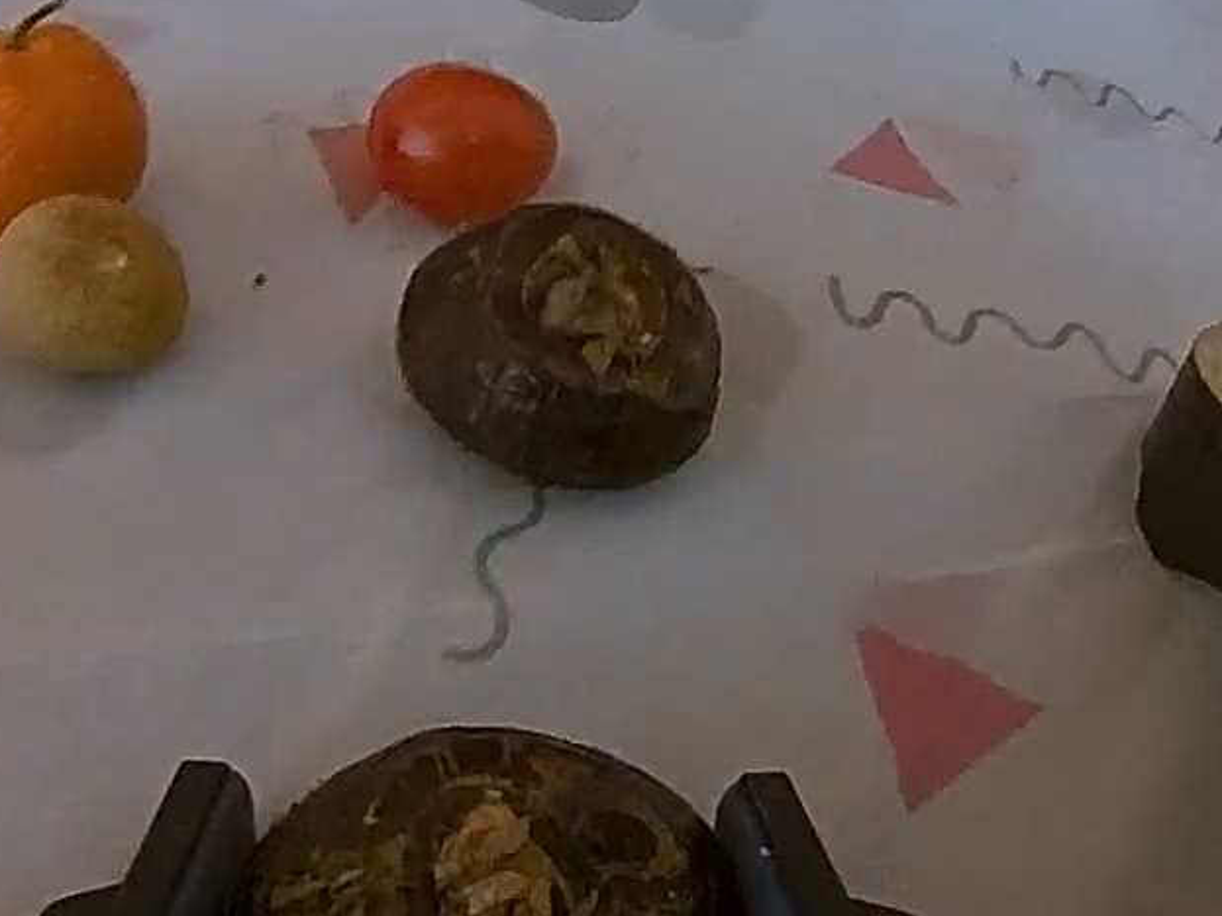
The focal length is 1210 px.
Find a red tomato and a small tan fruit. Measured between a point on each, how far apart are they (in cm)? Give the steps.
Red tomato: pixel (458, 142), depth ≈ 18.2 cm
Small tan fruit: pixel (85, 287), depth ≈ 15.1 cm
Gap in the image plane ≈ 5.5 cm
Depth gap = 18.2 - 15.1 = 3.1 cm
Distance = sqrt(gap in the image plane^2 + depth gap^2) = sqrt(5.5^2 + 3.1^2) = 6.3 cm
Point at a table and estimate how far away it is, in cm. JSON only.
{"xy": [1077, 48], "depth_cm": 26.3}
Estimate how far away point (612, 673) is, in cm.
13.8
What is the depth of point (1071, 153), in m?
0.23
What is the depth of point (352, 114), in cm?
21.2
